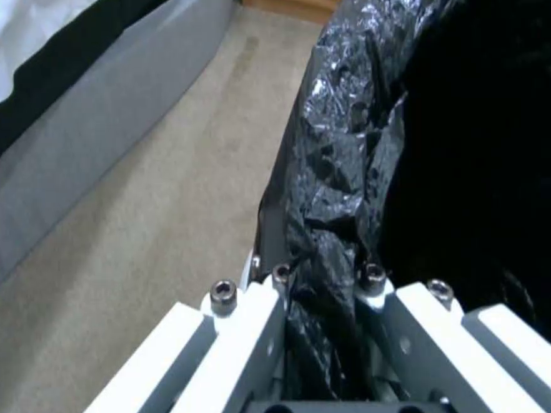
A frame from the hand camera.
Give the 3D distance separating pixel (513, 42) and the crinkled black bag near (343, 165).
approx. 13.4 centimetres
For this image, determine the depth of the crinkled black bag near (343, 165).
approx. 10.6 centimetres
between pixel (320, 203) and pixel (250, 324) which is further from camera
pixel (320, 203)
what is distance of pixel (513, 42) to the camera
approx. 16.3 centimetres
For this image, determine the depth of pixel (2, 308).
approx. 50.8 centimetres
